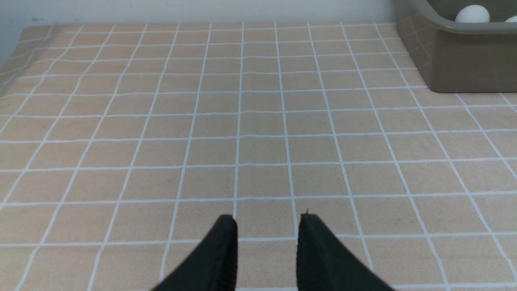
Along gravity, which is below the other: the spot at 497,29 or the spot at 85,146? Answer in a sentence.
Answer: It's the spot at 85,146.
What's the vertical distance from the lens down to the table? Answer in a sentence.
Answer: The camera is at 9.3 inches.
